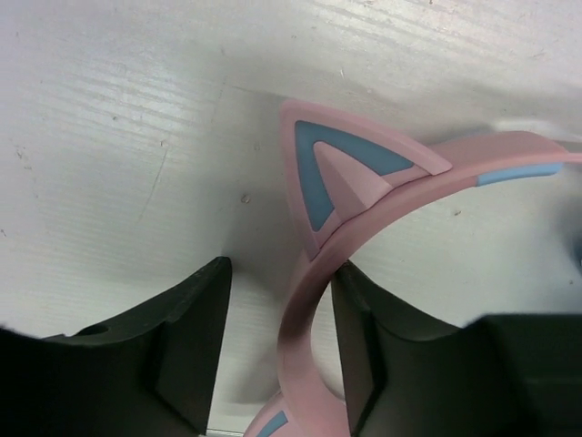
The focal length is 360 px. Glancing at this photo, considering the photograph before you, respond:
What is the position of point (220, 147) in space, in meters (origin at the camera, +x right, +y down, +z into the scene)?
(-0.026, -0.027, 0.126)

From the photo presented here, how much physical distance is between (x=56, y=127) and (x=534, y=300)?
21.5cm

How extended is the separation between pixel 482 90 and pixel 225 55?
88mm

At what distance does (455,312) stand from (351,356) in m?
0.098

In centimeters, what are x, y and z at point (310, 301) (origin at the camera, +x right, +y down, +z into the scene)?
(0.6, 2.8, 12.6)

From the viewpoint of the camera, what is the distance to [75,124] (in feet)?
0.391

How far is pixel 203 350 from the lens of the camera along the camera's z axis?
105 millimetres

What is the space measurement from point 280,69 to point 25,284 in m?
0.137

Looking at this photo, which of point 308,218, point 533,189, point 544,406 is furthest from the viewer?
point 533,189

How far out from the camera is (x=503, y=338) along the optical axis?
0.033 metres

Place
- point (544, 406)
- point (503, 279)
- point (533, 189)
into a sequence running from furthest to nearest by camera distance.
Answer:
point (503, 279), point (533, 189), point (544, 406)

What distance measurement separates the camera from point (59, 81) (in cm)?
11.3

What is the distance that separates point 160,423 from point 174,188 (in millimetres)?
81

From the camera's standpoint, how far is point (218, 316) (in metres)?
0.126

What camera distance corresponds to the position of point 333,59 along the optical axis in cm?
11.5

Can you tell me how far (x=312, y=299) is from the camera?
12.6cm

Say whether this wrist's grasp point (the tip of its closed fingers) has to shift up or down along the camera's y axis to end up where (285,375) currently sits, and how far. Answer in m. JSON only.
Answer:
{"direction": "down", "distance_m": 0.046}

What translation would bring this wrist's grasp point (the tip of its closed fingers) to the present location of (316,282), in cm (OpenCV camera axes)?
(1.3, 0.4, -2.9)

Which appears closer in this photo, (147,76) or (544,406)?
(544,406)

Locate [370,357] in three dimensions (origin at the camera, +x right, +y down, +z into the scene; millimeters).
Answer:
(16, 27, 71)

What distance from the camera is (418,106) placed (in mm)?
123

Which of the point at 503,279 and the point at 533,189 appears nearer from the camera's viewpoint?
the point at 533,189

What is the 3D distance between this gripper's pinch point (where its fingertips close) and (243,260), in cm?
1.5

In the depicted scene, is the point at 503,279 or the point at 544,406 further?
the point at 503,279

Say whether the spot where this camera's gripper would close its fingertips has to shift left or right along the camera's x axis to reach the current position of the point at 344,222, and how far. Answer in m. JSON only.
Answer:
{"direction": "right", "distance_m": 0.021}

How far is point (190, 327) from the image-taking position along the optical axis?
0.093 m

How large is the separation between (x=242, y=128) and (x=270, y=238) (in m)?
0.046
